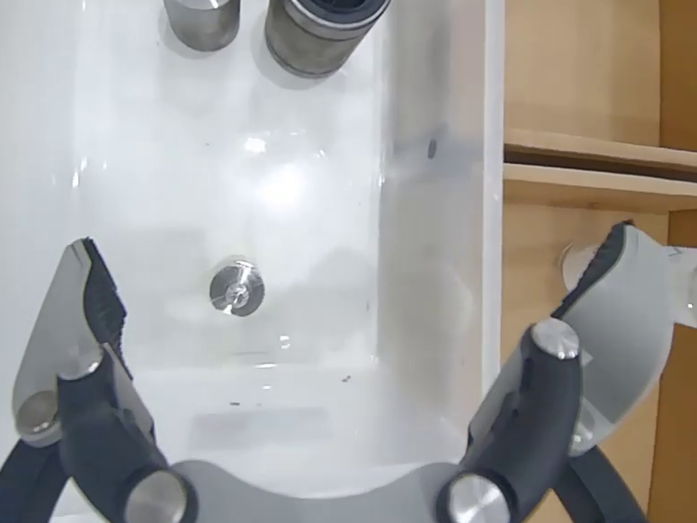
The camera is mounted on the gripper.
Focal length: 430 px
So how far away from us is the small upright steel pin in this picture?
approximately 19.5cm
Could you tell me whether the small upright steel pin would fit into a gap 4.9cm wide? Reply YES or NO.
YES
